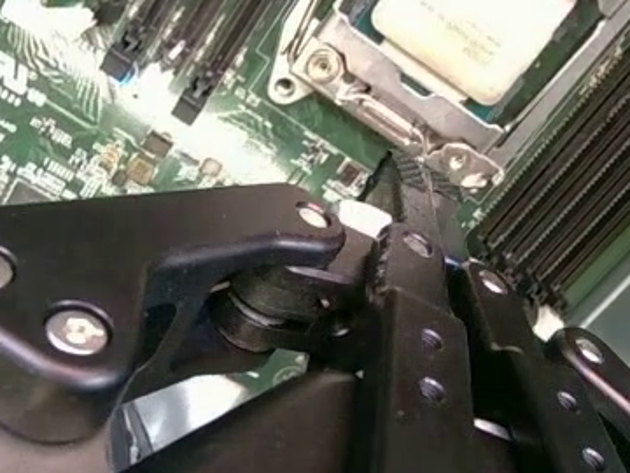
(1) If I'm looking through this camera, how far away is point x=125, y=46?
A. 304 mm
B. 102 mm
C. 176 mm
D. 59 mm
Solution: C. 176 mm
(2) How far into the scene is point x=275, y=77, counting from the camera?
A. 193 mm
B. 104 mm
C. 356 mm
Solution: A. 193 mm
(3) I'd like the distance from the camera to point x=562, y=398.
A. 92 mm
B. 58 mm
Solution: A. 92 mm
